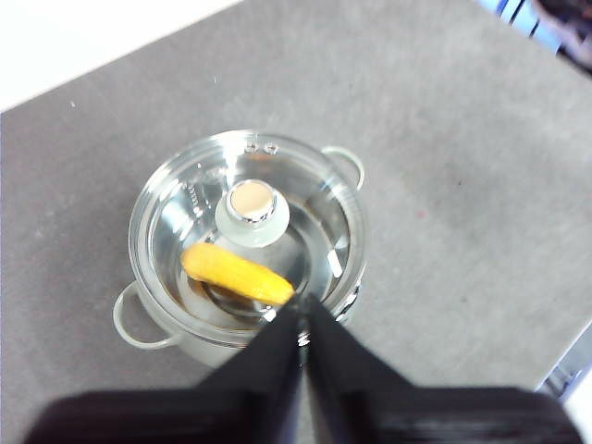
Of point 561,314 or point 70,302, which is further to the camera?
point 561,314

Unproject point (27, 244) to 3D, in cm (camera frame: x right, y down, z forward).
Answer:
(-35.7, 2.9, 54.6)

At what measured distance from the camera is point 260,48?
738mm

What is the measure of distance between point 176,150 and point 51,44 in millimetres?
230

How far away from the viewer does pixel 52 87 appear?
66.0cm

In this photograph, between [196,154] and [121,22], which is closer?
[196,154]

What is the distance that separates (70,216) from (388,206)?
440mm

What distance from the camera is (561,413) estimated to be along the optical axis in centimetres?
5.3

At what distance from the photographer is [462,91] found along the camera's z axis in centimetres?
72.9

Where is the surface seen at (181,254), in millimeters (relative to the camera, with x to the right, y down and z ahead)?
(-136, 36, 474)

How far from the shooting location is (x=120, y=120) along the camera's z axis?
645 millimetres

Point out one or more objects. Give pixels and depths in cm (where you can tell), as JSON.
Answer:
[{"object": "yellow-orange corn cob", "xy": [238, 272], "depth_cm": 46.3}, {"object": "seated domed glass lid", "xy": [248, 217]}]

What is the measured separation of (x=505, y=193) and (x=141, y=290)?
529 mm

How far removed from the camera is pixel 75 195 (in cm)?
58.4

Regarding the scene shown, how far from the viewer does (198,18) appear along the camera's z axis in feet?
2.500

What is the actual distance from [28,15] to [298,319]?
0.648 metres

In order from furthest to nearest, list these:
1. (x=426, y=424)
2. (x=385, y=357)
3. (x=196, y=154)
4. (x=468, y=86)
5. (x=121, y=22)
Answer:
(x=468, y=86)
(x=121, y=22)
(x=385, y=357)
(x=196, y=154)
(x=426, y=424)

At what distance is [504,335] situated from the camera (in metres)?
0.539
